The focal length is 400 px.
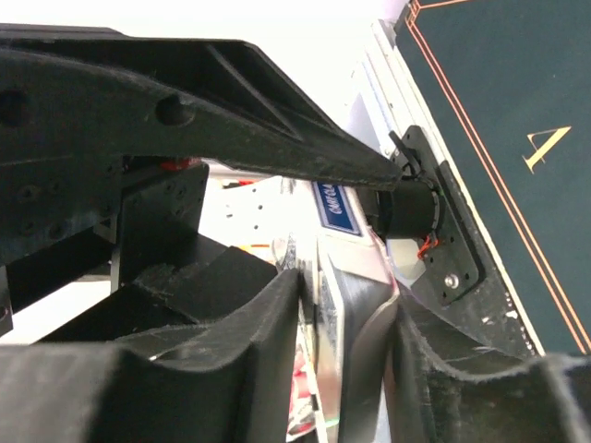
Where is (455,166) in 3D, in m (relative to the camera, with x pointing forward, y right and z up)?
(0.390, 0.162, 0.056)

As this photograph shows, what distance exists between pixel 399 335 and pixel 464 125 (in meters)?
0.34

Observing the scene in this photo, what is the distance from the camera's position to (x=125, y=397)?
4.1 cm

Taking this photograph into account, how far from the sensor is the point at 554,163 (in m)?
0.28

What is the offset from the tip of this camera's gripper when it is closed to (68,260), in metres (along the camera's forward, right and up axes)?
(0.010, -0.098, 0.014)

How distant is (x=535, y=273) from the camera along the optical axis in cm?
29.5

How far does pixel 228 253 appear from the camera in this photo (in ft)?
0.63

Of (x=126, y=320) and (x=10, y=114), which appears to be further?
(x=126, y=320)

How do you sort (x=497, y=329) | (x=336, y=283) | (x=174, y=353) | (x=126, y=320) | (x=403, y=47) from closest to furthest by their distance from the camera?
1. (x=174, y=353)
2. (x=336, y=283)
3. (x=126, y=320)
4. (x=497, y=329)
5. (x=403, y=47)

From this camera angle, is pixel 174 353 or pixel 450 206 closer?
pixel 174 353

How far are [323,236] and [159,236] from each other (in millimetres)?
88

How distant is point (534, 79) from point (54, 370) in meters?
0.35

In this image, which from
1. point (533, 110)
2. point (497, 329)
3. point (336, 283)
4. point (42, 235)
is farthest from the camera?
point (497, 329)

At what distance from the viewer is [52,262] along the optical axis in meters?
0.15

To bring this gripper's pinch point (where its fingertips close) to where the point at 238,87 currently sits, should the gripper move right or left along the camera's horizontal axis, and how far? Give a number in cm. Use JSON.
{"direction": "left", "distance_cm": 3.4}

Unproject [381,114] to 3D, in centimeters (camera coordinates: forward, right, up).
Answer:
(53.5, 11.8, 14.5)

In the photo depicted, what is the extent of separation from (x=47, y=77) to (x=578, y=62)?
313mm

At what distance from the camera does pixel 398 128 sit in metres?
0.49

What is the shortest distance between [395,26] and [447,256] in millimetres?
310

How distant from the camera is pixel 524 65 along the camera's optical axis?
0.30 meters

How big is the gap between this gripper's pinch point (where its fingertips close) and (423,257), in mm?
307

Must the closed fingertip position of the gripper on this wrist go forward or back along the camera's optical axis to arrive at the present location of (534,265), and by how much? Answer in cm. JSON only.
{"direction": "forward", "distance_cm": 14.9}

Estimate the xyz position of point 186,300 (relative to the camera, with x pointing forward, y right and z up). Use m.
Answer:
(0.163, -0.042, -0.031)

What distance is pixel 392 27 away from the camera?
529 mm

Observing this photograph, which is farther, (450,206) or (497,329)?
(450,206)

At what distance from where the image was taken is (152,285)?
0.551 ft

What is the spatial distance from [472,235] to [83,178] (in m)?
0.33
